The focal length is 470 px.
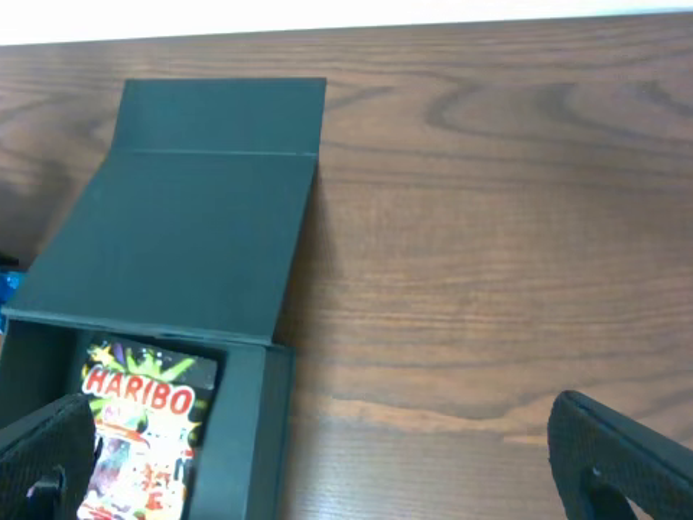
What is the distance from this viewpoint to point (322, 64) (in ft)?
1.415

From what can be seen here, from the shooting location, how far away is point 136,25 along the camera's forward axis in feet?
1.492

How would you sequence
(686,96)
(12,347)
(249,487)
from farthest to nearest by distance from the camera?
(686,96) > (12,347) > (249,487)

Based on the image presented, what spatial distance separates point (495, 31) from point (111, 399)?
1.482 feet

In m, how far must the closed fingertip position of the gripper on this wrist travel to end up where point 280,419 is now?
0.271

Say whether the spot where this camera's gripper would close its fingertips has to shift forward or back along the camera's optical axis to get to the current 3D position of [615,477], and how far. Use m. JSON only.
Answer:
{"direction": "back", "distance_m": 0.021}

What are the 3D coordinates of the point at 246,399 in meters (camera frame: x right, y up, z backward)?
(-0.080, -0.110, -0.366)

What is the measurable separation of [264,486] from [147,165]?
0.948ft

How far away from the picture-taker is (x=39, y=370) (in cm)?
35.1

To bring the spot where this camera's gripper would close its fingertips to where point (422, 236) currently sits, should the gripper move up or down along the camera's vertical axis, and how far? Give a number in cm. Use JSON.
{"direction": "up", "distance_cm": 5.4}

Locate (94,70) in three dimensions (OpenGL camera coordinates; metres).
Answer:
(-0.256, 0.193, -0.456)

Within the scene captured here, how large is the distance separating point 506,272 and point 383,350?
0.370 feet

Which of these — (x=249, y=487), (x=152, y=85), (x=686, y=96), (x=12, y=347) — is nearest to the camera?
(x=249, y=487)

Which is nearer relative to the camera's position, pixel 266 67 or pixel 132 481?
pixel 132 481

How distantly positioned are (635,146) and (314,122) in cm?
26.3

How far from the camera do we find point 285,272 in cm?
33.0

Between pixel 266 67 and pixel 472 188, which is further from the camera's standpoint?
pixel 266 67

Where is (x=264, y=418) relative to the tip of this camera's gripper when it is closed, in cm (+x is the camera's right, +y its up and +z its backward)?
(-5.0, -7.5, -22.5)

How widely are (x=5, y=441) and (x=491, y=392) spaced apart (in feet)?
1.089

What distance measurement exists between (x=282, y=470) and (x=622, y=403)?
25.1 cm

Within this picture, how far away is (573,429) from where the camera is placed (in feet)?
0.284

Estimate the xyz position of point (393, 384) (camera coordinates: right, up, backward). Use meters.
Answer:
(0.035, -0.095, -0.361)

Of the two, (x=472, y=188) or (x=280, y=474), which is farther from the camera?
(x=472, y=188)

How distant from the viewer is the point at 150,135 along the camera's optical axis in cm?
43.2

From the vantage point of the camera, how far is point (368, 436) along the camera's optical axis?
354 mm

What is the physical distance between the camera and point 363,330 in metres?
0.373

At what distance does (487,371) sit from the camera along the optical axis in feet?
1.171
